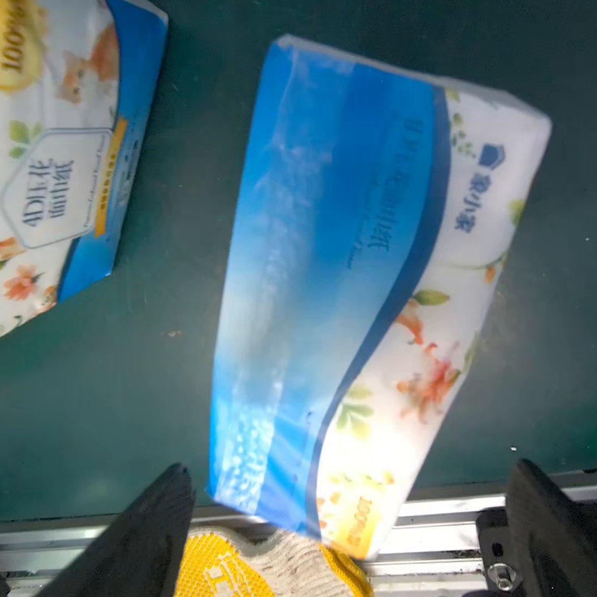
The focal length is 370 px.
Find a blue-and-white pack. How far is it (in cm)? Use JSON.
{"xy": [392, 159], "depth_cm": 8.3}
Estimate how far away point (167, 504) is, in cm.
8.8
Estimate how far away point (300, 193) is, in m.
0.089
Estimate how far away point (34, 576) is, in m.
0.309
